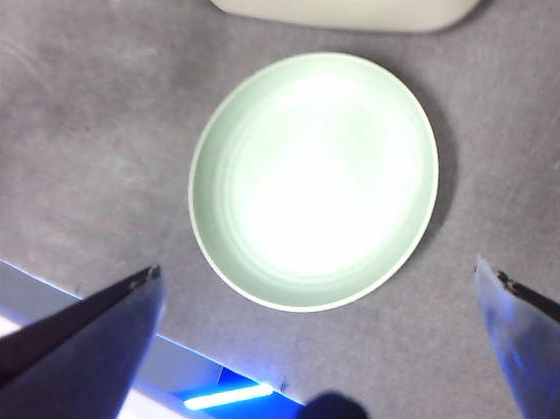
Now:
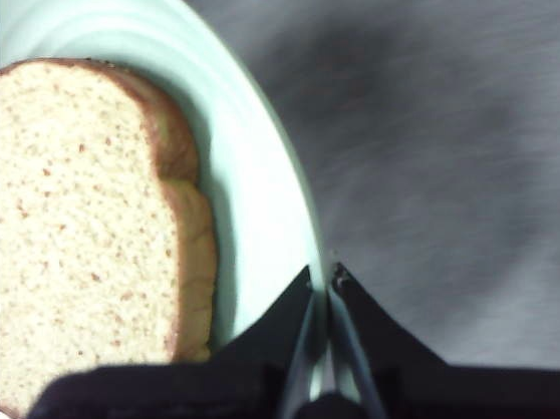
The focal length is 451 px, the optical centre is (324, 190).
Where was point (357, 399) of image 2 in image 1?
on the gripper
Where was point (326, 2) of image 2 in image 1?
[181, 48]
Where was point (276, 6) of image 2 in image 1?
[152, 55]
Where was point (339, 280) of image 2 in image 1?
on the gripper
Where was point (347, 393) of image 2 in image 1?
on the gripper
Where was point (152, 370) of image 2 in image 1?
on the gripper
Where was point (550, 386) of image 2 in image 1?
on the gripper
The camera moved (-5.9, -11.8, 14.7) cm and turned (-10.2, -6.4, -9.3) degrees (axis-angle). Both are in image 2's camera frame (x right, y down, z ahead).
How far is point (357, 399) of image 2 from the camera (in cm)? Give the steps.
In image 1: it moves with the camera, so can't triangulate
Estimated depth ≈ 8.5 cm
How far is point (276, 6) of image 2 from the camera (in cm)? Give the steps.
In image 1: (152, 55)
Lens distortion: small
Corrected for the turn = (152, 55) rotated by (10.2, 6.4, 9.3) degrees = (228, -56)
Disparity in y = -56 - 6 = -62 px
Pixels from centre = -56 - 190 = -246 px
Depth = (focal length · move down - pixels from centre · move ahead) / disparity = (451 · (-11.8) - (-246) · 14.7) / (-62) = (-5321.8 - (-3616.2)) / (-62) = -1705.6 / (-62) = 27.5 cm
